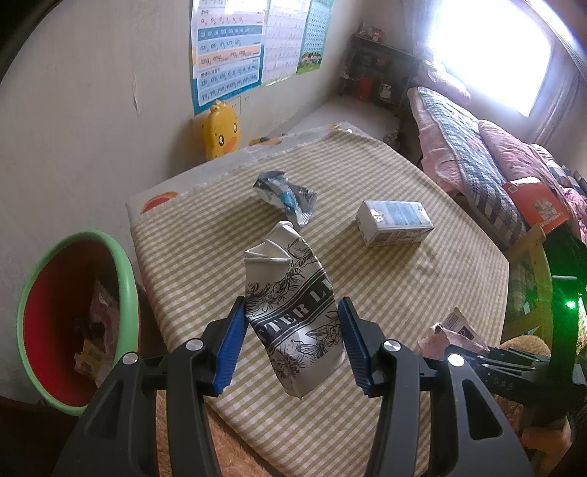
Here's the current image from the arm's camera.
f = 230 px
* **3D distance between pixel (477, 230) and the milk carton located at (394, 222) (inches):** 10.8
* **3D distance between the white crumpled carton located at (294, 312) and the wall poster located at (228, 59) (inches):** 31.3
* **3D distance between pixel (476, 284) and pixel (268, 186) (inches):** 14.6
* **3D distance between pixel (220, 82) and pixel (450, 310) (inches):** 33.3
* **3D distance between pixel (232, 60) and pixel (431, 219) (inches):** 29.8
